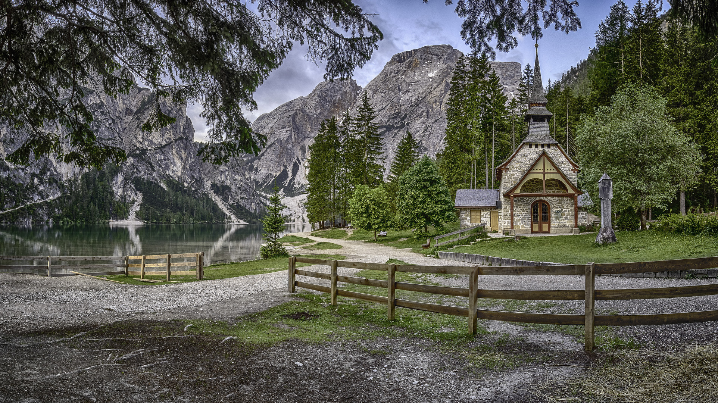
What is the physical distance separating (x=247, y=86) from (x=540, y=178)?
3377 centimetres

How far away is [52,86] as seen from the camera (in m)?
8.38

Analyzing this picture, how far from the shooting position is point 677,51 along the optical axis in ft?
116

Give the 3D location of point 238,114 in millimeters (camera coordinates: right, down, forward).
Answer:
(-2114, -1519, 6582)

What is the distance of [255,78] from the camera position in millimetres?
6473

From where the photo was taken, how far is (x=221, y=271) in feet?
72.4

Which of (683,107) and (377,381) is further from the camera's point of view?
(683,107)

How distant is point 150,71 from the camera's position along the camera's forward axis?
7.90m

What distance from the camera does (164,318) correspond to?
791 centimetres

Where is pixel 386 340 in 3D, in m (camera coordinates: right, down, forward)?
(0.46, 2.35, 6.35)

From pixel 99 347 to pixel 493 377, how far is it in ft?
18.7

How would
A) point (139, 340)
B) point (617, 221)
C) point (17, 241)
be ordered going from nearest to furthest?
point (139, 340) → point (617, 221) → point (17, 241)

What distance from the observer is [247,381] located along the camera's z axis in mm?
4566

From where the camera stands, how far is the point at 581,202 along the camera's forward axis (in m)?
40.2

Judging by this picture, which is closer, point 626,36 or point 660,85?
point 660,85

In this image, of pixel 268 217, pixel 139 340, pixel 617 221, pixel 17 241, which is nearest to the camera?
pixel 139 340

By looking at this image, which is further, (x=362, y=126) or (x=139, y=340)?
(x=362, y=126)

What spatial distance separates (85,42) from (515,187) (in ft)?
109

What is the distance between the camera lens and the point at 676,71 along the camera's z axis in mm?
34094

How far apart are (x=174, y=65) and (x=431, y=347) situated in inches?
273

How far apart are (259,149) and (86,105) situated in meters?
7.51

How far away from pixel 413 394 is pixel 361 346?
1899mm

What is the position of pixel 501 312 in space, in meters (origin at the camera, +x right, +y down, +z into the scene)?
(2.29, 1.78, 6.03)
